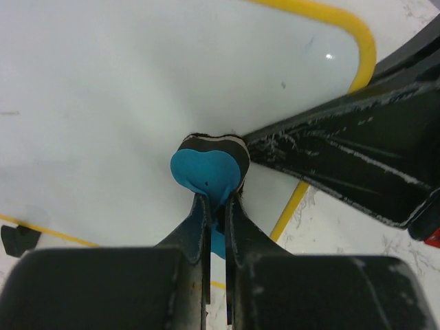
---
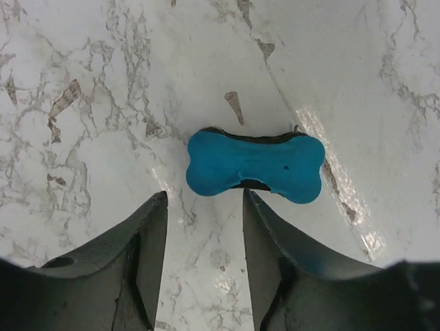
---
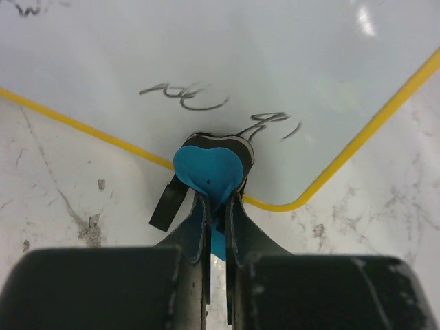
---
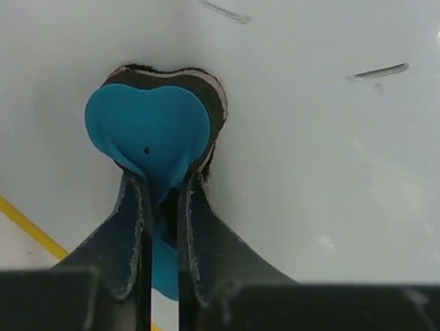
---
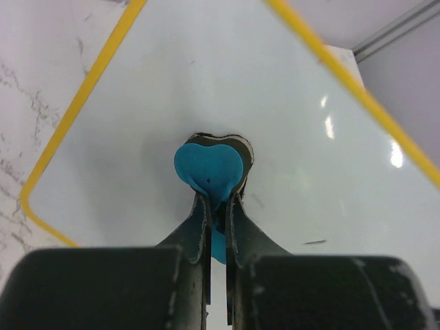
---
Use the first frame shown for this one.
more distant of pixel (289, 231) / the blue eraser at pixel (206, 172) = pixel (289, 231)
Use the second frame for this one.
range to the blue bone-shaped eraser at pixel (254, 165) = 175 mm
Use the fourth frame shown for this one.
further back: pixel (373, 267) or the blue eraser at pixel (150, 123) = pixel (373, 267)
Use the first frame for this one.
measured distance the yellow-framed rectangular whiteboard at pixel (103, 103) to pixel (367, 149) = 135 mm
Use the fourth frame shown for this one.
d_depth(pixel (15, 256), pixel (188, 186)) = 69 mm
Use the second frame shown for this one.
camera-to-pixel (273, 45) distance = 188 mm
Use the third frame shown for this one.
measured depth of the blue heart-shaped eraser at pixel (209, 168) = 130 mm
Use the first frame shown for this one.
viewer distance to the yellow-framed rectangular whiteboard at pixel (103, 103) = 148 mm
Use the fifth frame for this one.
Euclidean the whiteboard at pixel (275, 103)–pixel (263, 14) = 43 mm
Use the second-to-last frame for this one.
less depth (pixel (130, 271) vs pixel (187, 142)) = pixel (130, 271)
